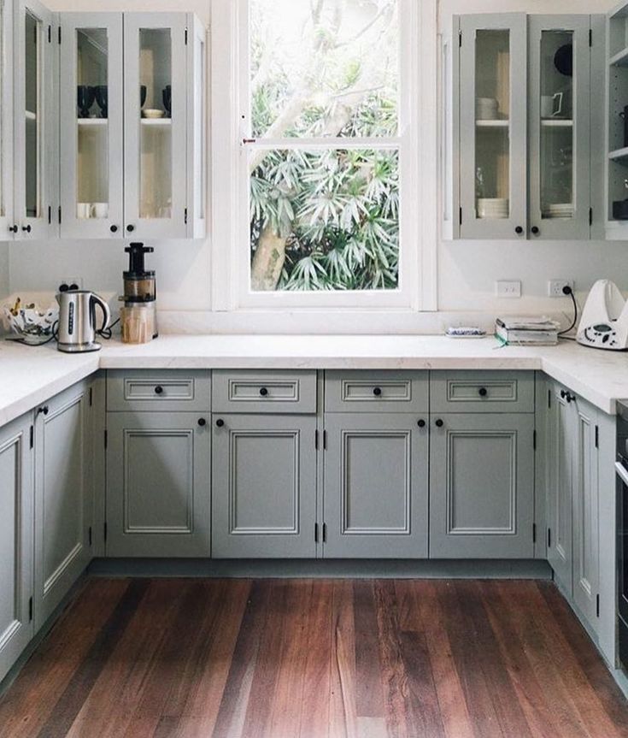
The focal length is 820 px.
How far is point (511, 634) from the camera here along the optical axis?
2.72 m

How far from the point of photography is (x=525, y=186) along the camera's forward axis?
3.39m

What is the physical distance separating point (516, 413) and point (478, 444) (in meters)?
0.19

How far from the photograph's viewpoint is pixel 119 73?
3354 millimetres

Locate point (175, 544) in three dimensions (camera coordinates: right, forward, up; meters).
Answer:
(-0.53, 3.16, -0.67)

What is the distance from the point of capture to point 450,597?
3.04m

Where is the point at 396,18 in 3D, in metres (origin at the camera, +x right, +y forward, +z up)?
(0.38, 3.77, 1.61)

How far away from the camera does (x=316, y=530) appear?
3.16 m

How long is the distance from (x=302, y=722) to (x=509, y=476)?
1.31 m

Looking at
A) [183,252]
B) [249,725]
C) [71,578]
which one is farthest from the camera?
[183,252]

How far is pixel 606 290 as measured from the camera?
3402 millimetres

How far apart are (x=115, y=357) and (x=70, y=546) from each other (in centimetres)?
70

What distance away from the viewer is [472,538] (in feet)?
10.3

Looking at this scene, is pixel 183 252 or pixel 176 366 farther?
pixel 183 252

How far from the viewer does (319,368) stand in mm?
3074

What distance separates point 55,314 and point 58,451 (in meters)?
0.88

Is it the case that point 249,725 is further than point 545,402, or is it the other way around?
point 545,402

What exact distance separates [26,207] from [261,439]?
1272 millimetres

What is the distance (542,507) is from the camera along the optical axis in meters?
3.13

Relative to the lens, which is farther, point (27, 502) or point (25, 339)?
point (25, 339)

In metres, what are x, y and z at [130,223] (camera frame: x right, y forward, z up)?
(-0.76, 3.41, 0.60)

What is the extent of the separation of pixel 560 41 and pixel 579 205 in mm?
682

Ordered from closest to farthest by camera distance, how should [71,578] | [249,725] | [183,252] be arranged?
1. [249,725]
2. [71,578]
3. [183,252]
